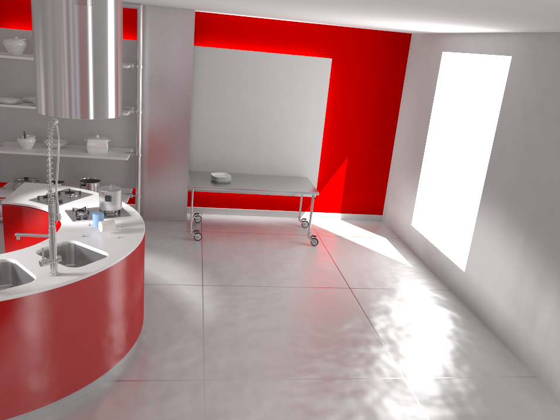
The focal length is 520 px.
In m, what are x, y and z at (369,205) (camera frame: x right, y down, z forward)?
(1.29, -0.06, 7.52)

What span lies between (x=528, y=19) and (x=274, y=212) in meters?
4.58

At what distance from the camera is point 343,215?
24.6 ft

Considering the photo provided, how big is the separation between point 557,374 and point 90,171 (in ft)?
17.7

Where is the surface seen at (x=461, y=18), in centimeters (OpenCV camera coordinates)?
(126, -133, 364)

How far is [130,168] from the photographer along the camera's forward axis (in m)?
6.56

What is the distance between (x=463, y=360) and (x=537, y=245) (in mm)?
1105

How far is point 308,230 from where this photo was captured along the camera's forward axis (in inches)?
252

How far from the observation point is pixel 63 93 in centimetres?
381

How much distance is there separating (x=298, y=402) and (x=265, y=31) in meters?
4.66

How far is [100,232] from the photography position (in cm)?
383

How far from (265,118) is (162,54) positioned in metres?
1.46

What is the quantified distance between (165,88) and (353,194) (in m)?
2.97

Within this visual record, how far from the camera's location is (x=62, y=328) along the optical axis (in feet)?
10.2

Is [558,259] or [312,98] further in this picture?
[312,98]

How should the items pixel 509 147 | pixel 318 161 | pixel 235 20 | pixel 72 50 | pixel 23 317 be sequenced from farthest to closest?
pixel 318 161
pixel 235 20
pixel 509 147
pixel 72 50
pixel 23 317

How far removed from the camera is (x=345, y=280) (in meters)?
5.55

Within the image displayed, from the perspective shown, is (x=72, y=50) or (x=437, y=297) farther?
(x=437, y=297)

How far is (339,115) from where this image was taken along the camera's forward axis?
23.1 feet

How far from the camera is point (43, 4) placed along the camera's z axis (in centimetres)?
365

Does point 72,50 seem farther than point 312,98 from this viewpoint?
No

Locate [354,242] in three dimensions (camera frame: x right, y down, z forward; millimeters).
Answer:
(954, 413, 6669)

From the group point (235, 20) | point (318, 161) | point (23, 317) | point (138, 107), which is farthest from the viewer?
point (318, 161)
